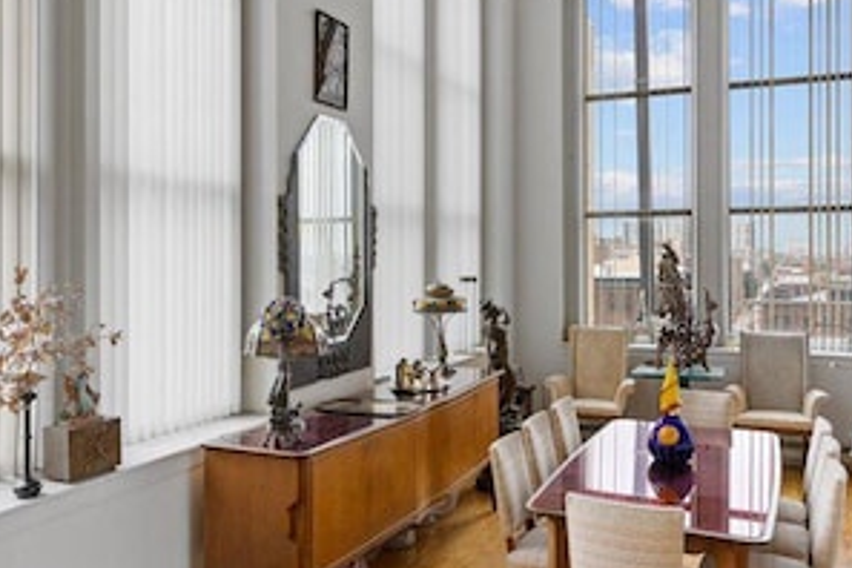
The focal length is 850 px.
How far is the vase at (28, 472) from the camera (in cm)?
300.4
